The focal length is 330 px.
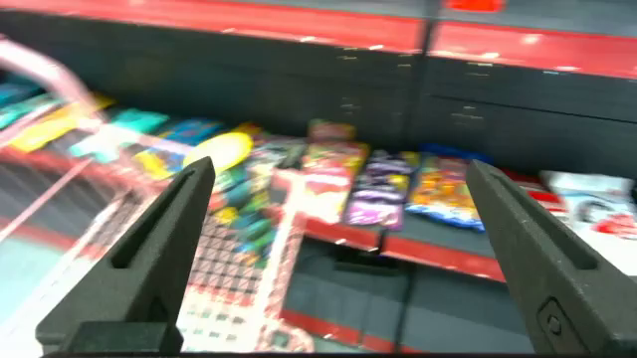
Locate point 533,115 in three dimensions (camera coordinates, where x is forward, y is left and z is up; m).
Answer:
(0.710, -0.477, 0.155)

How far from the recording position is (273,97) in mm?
859

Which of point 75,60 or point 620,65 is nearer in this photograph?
point 620,65

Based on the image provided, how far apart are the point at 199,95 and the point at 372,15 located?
664 mm

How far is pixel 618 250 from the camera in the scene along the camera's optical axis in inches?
23.73

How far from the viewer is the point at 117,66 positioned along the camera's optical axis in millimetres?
931

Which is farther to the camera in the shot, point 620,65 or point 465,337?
point 465,337

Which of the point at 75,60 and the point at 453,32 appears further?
the point at 75,60

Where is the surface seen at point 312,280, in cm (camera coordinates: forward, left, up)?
(99.2, 1.9, -29.3)

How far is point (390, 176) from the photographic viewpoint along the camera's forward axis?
2.475 feet

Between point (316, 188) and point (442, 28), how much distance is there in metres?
0.42

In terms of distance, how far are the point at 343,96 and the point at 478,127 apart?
0.33 m

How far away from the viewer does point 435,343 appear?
34.91 inches

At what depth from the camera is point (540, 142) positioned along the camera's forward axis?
74.7cm

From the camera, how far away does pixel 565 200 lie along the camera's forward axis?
2.182 feet

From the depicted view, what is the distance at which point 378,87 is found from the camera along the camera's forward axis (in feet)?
2.49

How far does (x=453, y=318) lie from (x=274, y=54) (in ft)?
2.86
